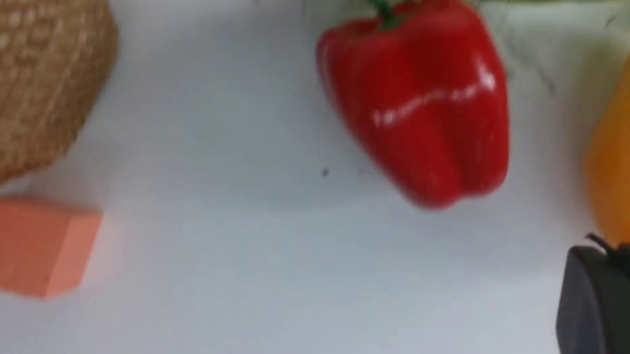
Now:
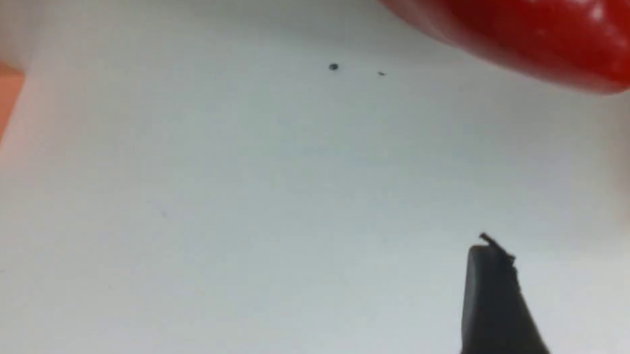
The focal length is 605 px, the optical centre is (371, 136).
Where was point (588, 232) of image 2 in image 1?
[521, 266]
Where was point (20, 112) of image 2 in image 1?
[100, 244]
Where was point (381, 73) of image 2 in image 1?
[351, 175]
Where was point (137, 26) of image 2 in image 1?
[179, 170]
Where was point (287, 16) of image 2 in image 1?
[281, 146]
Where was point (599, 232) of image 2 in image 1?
[529, 265]
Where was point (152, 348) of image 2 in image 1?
out of view
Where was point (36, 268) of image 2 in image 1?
out of view
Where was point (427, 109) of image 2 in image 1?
[388, 194]
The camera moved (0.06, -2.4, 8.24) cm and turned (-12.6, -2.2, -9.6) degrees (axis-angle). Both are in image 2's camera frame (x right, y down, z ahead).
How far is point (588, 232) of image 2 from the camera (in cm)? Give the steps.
In image 1: (521, 266)
Lens distortion: small
Without the rotation = (521, 266) rotated by (12.6, 2.2, 9.6) degrees = (529, 157)
Parallax in y = 157 - 232 = -75 px
Pixels from centre = 157 - 136 = 21 px
Depth = (focal length × move down - pixels from centre × move ahead) / parallax = (605 × (-2.4) - 21 × 8.24) / (-75) = (-1452 - 173.04) / (-75) = -1625.04 / (-75) = 21.7 cm
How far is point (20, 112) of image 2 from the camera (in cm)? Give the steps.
In image 1: (100, 244)
Lens distortion: small
Without the rotation = (100, 244) rotated by (12.6, 2.2, 9.6) degrees = (126, 66)
Parallax in x = 126 - 20 = 106 px
Pixels from centre = 126 - 371 = -245 px
Depth = (focal length × move right - pixels from centre × move ahead) / parallax = (605 × 0.06 - (-245) × 8.24) / 106 = (36.3 - (-2018.8)) / 106 = 2055.1 / 106 = 19.4 cm
